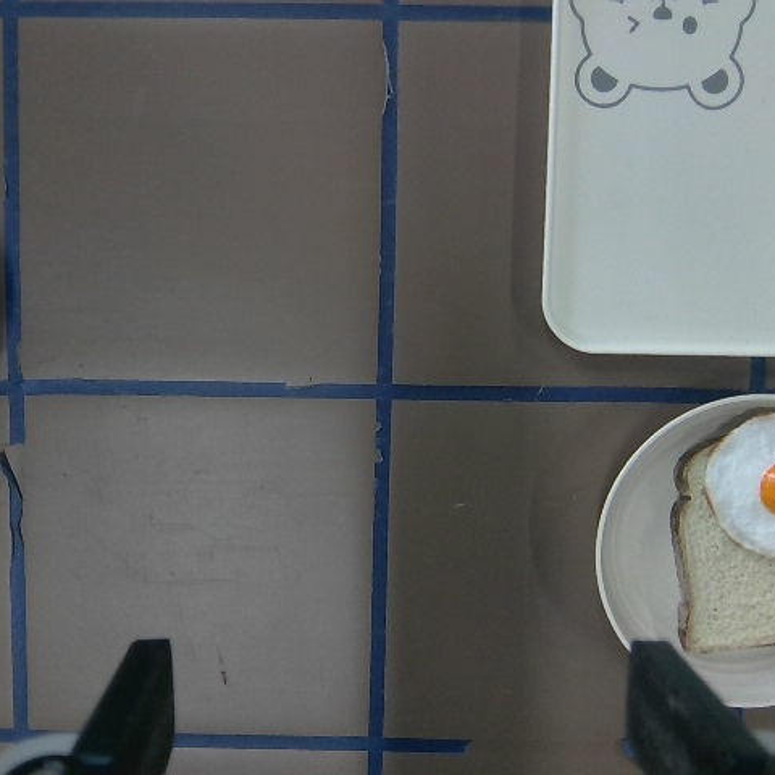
**To get the bread seen at (746, 598) centred in the shot as soon as possible, should the camera turn right or left?**
Right.

**Suppose someone nudged the bread seen at (746, 598) closer to the gripper. In the camera's view, would it shift right or left?**
Left.

